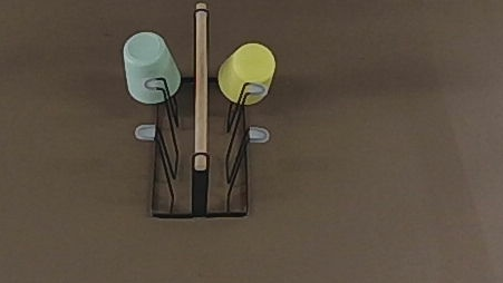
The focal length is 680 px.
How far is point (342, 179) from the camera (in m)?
0.98
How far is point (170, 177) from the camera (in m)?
0.97
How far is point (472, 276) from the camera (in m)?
0.90
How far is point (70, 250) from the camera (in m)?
0.91
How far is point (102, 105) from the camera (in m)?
1.04
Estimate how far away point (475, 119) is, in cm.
103.7
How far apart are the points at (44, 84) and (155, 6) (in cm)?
23.5
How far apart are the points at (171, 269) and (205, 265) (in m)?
0.05
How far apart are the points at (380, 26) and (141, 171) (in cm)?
47.7
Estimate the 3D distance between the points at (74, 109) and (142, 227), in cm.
22.1
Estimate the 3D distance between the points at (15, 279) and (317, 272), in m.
0.39
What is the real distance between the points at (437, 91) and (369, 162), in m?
0.17
